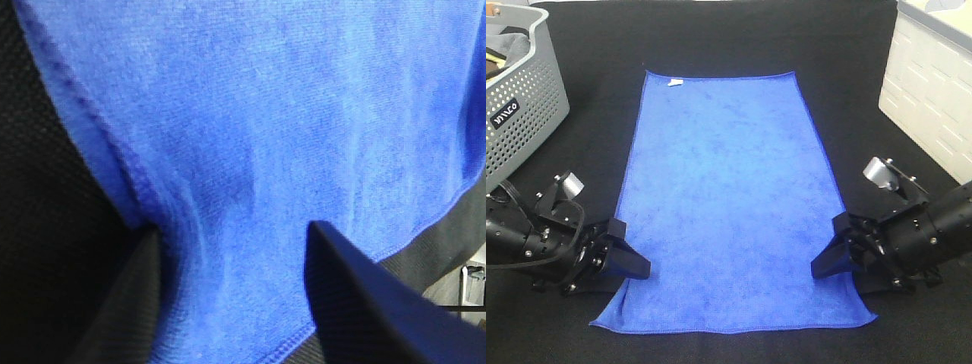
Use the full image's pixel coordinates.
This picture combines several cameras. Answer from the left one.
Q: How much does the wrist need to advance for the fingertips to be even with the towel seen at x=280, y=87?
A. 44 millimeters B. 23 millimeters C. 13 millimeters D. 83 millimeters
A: A
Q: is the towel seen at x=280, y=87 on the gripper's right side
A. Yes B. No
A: A
